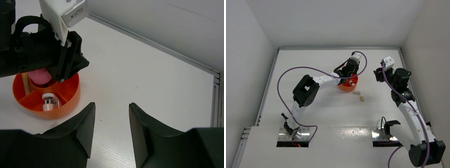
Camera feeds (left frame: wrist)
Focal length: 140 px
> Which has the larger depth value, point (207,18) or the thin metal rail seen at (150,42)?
the thin metal rail seen at (150,42)
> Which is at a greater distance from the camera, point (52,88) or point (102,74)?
point (102,74)
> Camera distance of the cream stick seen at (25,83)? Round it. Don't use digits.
thirteen inches
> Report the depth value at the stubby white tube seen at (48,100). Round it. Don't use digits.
twelve inches
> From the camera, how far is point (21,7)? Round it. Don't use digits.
twenty-two inches
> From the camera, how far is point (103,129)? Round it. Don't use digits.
fifteen inches
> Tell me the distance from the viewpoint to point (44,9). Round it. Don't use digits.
seven inches
